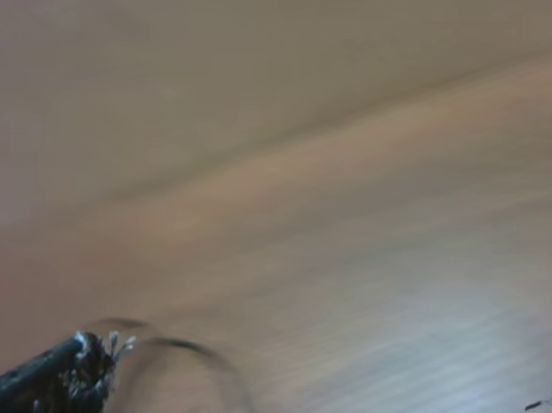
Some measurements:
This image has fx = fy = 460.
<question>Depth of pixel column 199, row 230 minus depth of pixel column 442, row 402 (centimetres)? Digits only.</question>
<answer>16.2</answer>
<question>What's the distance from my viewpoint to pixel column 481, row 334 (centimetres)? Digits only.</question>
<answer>33.9</answer>
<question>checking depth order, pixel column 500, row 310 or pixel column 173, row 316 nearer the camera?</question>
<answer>pixel column 500, row 310</answer>
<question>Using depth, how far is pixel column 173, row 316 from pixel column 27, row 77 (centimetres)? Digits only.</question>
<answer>24.6</answer>
